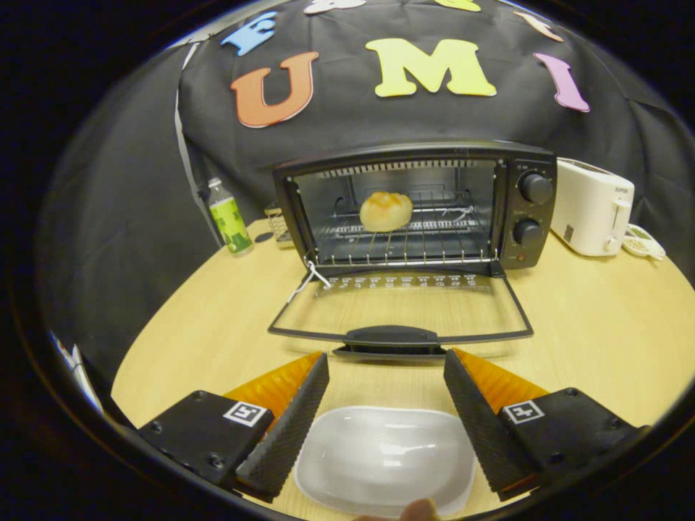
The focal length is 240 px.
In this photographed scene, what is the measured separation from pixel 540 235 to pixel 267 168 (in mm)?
692

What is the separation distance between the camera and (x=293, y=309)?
1.031 feet

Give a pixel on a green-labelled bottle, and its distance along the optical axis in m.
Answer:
[228, 217], 0.448 m

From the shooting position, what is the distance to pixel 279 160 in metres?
0.614

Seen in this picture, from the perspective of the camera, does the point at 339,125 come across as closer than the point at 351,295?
No

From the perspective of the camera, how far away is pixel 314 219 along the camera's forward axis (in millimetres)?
316

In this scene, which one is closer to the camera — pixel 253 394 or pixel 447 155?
pixel 253 394

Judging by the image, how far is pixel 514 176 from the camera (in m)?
0.184

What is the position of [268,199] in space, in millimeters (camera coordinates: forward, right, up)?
(693, -253, 218)

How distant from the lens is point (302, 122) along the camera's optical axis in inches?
21.58

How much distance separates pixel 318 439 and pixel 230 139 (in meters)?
0.848

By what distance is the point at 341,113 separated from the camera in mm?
518

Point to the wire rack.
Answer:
[409,242]

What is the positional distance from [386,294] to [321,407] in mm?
178

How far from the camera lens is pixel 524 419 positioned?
0.045 meters

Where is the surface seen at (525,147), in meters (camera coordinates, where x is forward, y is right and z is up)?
(0.173, 0.184, 0.147)

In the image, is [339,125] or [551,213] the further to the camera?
[339,125]

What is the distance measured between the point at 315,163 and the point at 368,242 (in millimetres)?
155

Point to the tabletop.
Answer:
(604, 325)

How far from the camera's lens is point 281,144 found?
0.589m

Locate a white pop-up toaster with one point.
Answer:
(594, 206)

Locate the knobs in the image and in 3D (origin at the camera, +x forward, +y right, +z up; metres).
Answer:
(528,233), at (0.207, 0.199, 0.038)
